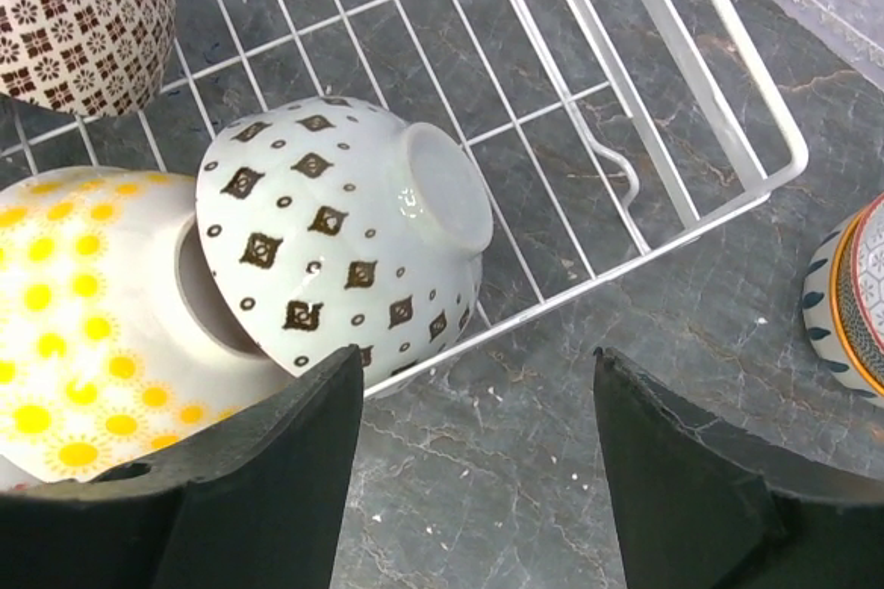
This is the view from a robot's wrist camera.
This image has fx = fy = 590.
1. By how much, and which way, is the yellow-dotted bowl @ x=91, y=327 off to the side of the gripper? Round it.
left by 0.11 m
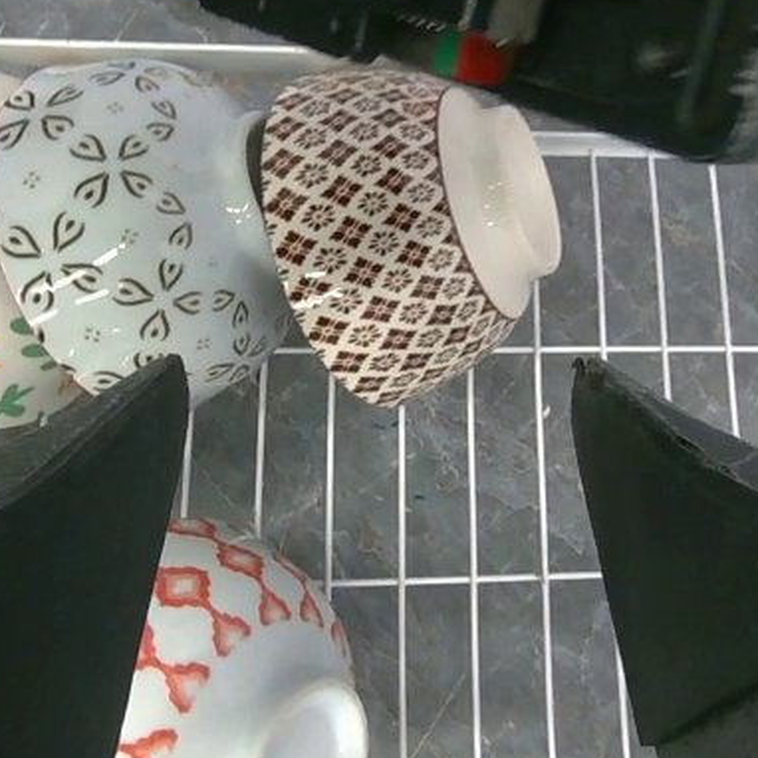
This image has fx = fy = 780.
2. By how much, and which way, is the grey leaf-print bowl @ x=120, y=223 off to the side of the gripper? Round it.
left by 0.07 m
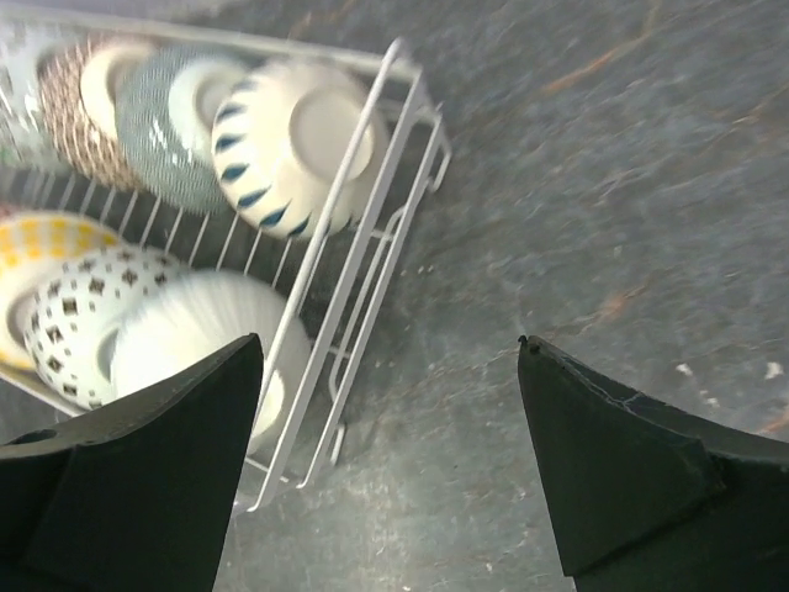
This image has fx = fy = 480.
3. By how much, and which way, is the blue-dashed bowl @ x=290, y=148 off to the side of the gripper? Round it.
left by 0.05 m
